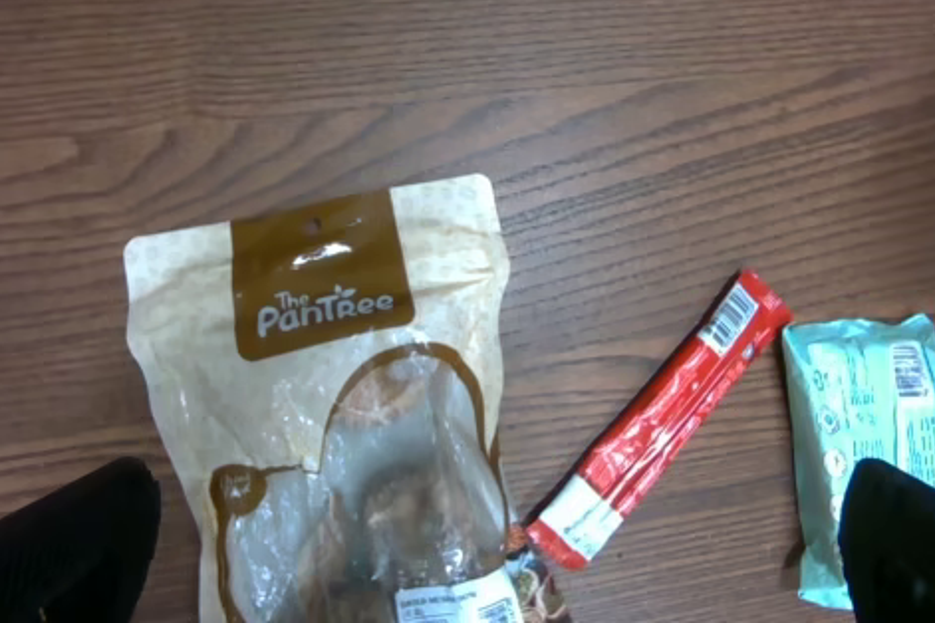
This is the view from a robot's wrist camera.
- Pushing the teal pack leftward: does that bring it nearer the image centre?
= yes
- The teal pack gets reached by a sideways scan starting at the image centre if the scan goes which way, right or left?
= right
